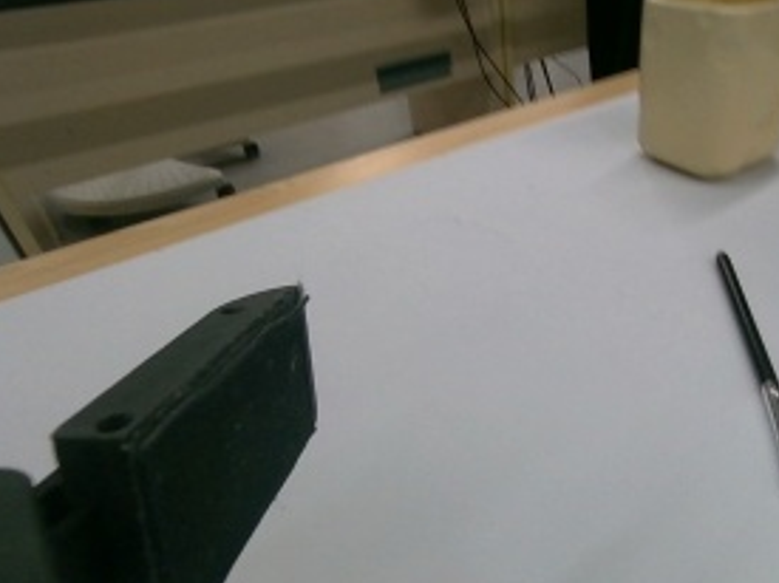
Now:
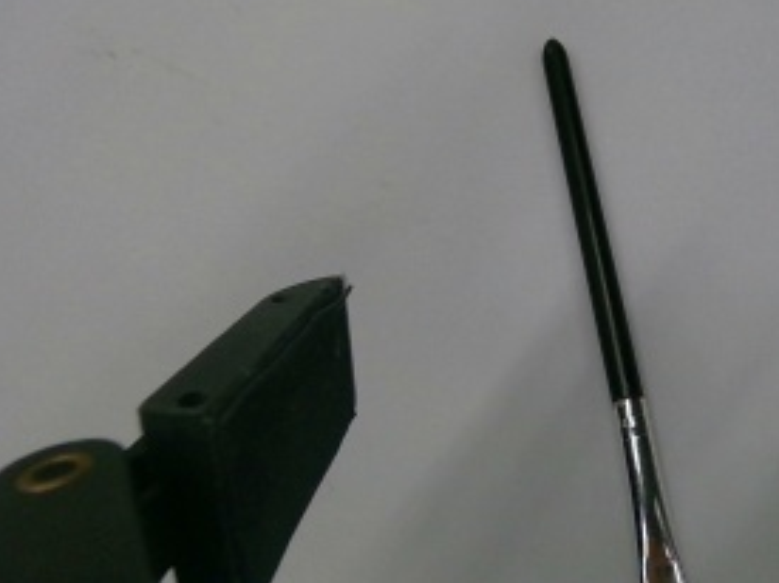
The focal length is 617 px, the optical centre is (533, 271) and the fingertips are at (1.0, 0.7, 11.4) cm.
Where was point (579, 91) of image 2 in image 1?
[739, 277]
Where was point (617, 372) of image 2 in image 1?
[763, 368]
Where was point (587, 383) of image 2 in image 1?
[735, 385]
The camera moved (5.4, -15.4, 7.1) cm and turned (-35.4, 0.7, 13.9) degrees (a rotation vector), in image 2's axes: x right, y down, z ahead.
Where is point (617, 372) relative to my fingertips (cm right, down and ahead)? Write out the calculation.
Match in image 1: (763, 368)
Lens distortion: small
Corrected for the turn = (763, 368) rotated by (35.4, -0.7, -13.9) degrees = (752, -102)
Parallax in y = -102 - 372 = -474 px
Pixels from centre = -102 - 271 = -373 px
Depth = (focal length · move down - pixels from centre · move ahead) / parallax = (617 · (-15.4) - (-373) · 7.1) / (-474) = (-9501.8 - (-2648.3)) / (-474) = -6853.5 / (-474) = 14.5 cm
Right of the camera = (x - centre x) · depth / focal length = (617 - 533) · 14.5 / 617 = 2.0 cm
Down from the camera = (y - centre y) · depth / focal length = (372 - 271) · 14.5 / 617 = 2.4 cm
From the fingertips = (right, down, depth) - fingertips = (2.0, 2.4, 14.5) - (1.0, 0.7, 11.4) = (1.0, 1.7, 3.1) cm
If I closed now, would that point be between the fingertips? no
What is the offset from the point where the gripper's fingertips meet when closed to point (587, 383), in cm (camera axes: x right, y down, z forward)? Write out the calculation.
Match in image 1: (735, 385)
Lens distortion: small
Corrected for the turn = (735, 385) rotated by (35.4, -0.7, -13.9) degrees = (721, -72)
Parallax in y = -72 - 383 = -455 px
Pixels from centre = -72 - 271 = -343 px
Depth = (focal length · move down - pixels from centre · move ahead) / parallax = (617 · (-15.4) - (-343) · 7.1) / (-455) = (-9501.8 - (-2435.3)) / (-455) = -7066.5 / (-455) = 15.5 cm
Right of the camera = (x - centre x) · depth / focal length = (587 - 533) · 15.5 / 617 = 1.4 cm
Down from the camera = (y - centre y) · depth / focal length = (383 - 271) · 15.5 / 617 = 2.8 cm
From the fingertips = (right, down, depth) - fingertips = (1.4, 2.8, 15.5) - (1.0, 0.7, 11.4) = (0.4, 2.1, 4.1) cm
If I closed now, would that point be between the fingertips? no
